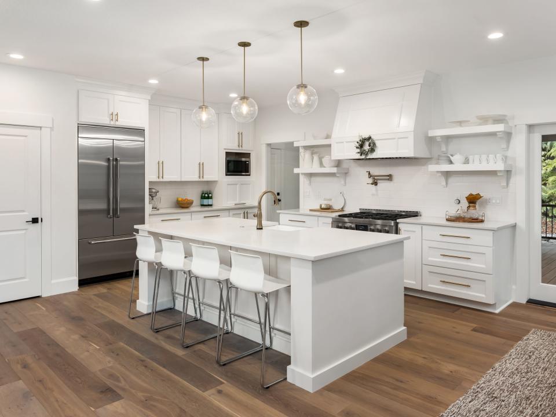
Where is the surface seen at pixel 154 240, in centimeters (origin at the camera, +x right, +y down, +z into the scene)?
(-130, 34, 449)

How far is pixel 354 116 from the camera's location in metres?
5.57

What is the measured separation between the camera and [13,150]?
4715 mm

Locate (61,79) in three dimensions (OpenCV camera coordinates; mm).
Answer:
(-2570, -1534, 5043)

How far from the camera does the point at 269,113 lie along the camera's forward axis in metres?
7.22

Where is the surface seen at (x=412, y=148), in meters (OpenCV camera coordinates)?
(1.55, -0.69, 4.91)

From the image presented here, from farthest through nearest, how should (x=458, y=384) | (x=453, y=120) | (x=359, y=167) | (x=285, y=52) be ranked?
1. (x=359, y=167)
2. (x=453, y=120)
3. (x=285, y=52)
4. (x=458, y=384)

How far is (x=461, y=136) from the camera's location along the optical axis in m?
5.00

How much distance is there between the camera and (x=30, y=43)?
3.97 meters

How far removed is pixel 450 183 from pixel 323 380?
323 cm

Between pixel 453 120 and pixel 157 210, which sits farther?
pixel 157 210

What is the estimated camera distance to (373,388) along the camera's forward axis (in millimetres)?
2787

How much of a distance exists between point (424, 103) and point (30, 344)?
186 inches

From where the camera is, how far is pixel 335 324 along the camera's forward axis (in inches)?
116

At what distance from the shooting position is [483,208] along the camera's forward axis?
4.89 metres

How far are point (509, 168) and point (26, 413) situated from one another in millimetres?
4753

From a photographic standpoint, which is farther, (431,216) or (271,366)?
(431,216)

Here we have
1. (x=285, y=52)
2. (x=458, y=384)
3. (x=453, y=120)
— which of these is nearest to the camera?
(x=458, y=384)

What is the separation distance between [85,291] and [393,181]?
4.14 meters

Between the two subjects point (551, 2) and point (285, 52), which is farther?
point (285, 52)

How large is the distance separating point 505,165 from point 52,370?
4553mm

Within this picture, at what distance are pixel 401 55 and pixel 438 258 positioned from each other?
2.18m

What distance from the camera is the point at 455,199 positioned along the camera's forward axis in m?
5.07
